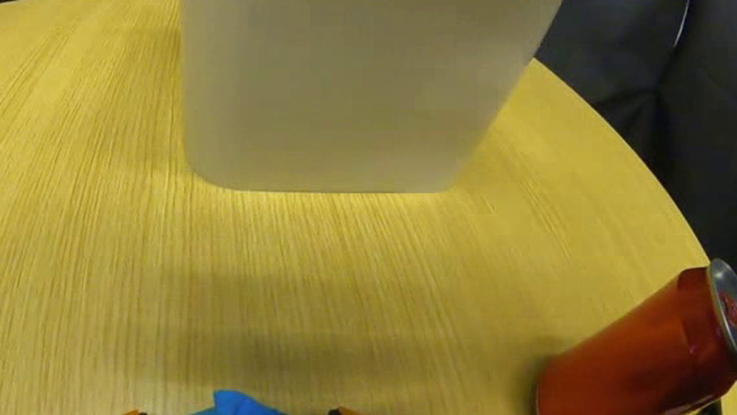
The z-distance from the camera to the surface at (258, 333) is six inches.
In camera coordinates, the surface at (397, 205) has a depth of nine inches.
Straight-line distance, the surface at (138, 158) to the surface at (58, 390): five inches.
Between the surface at (157, 212) and the surface at (58, 390), the lens is nearest to the surface at (58, 390).
From the surface at (157, 212) to the surface at (221, 290) it is two inches.
Going straight from the surface at (397, 205) to the surface at (301, 353) covers four inches.
